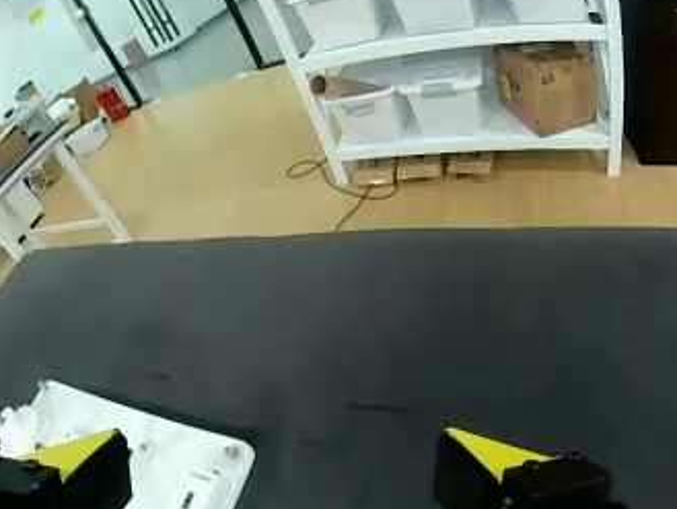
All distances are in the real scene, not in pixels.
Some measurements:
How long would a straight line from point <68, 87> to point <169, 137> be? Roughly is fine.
Around 166 cm, point to point.
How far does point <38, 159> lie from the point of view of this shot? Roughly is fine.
It's 144 cm away.
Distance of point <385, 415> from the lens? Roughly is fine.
28 cm or so.
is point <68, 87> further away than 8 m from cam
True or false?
False
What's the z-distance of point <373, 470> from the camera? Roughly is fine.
Its depth is about 26 cm.
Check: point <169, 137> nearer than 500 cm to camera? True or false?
True
